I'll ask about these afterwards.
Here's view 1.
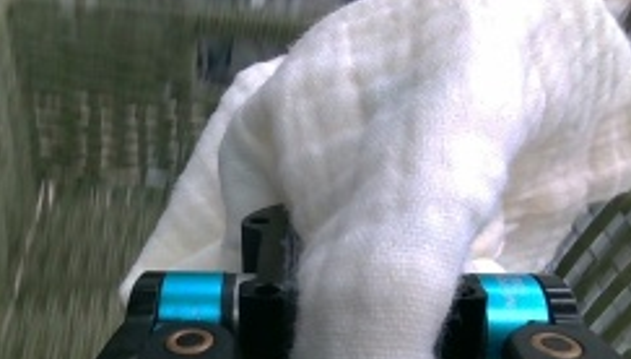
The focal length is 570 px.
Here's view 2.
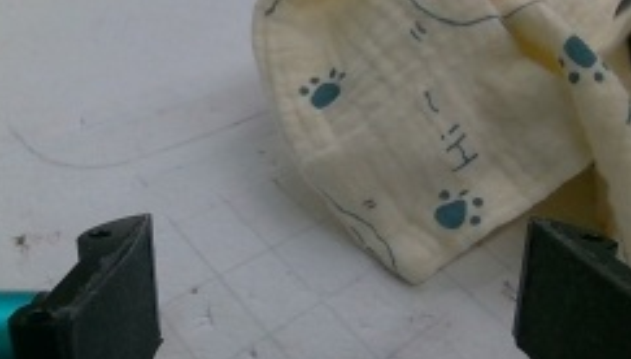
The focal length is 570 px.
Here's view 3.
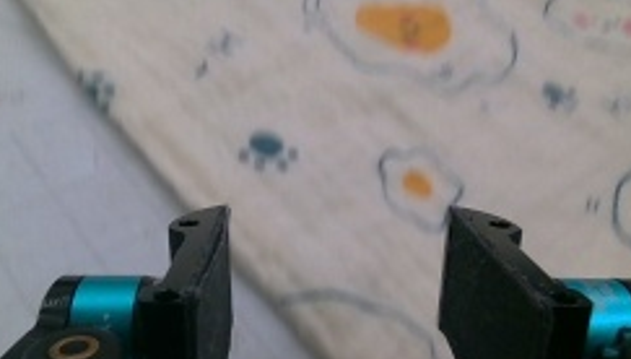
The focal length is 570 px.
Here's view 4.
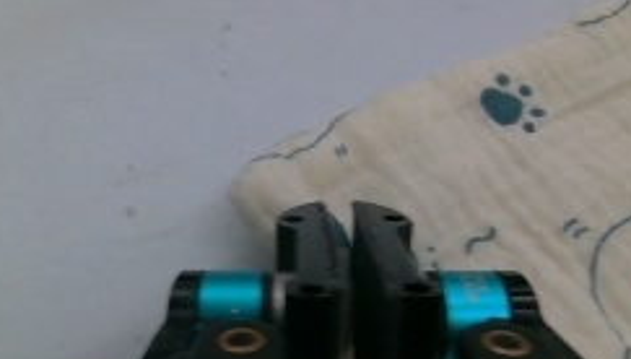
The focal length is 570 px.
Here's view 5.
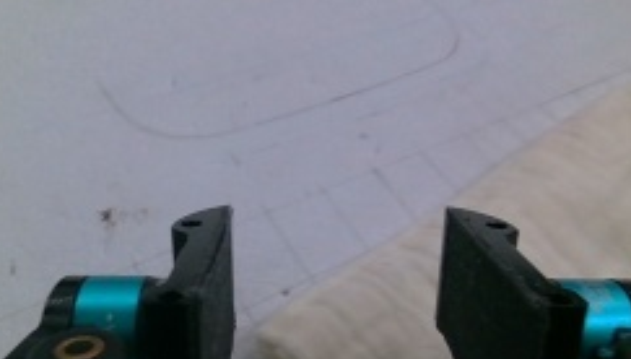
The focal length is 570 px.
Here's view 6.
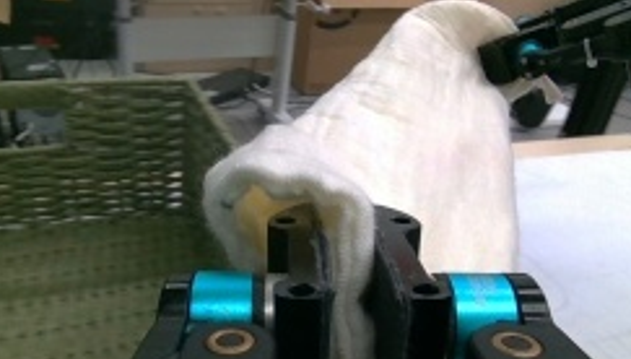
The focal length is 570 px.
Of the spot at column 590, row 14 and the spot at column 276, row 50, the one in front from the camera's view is the spot at column 590, row 14.
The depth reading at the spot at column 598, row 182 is 0.639 m.
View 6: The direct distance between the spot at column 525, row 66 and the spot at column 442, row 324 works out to 0.259 m.
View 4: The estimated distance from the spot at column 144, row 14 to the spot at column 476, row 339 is 0.133 m.
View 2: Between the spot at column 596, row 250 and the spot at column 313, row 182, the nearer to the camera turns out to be the spot at column 596, row 250.
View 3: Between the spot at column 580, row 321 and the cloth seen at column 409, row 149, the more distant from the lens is the cloth seen at column 409, row 149.
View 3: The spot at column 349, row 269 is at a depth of 0.153 m.
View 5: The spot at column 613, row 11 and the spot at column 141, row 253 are 0.248 m apart.
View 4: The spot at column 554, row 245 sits 0.122 m from the camera.
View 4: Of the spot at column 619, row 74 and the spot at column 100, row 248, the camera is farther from the spot at column 619, row 74.
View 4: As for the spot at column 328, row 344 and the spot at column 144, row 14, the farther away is the spot at column 144, row 14.
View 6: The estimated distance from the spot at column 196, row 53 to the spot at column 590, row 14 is 1.870 m.
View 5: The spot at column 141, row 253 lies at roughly 0.146 m from the camera.
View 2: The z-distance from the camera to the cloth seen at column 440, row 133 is 0.177 m.
